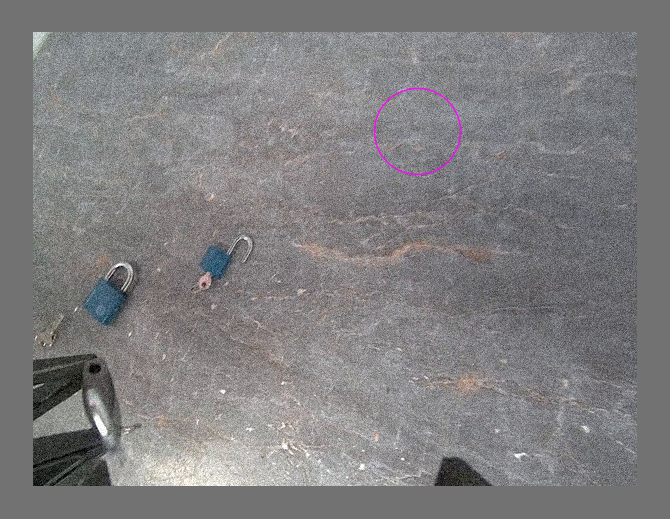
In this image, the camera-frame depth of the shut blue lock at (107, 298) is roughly 13.5 in.
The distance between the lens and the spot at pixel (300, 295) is 13.2 in.
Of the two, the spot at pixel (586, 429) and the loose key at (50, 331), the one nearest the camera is the spot at pixel (586, 429).
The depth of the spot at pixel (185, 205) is 14.9 in.
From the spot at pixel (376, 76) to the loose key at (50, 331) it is 17.1 in.
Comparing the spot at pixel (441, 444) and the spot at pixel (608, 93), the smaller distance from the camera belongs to the spot at pixel (441, 444).
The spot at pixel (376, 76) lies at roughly 15.5 in from the camera.
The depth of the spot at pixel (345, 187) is 14.3 in.
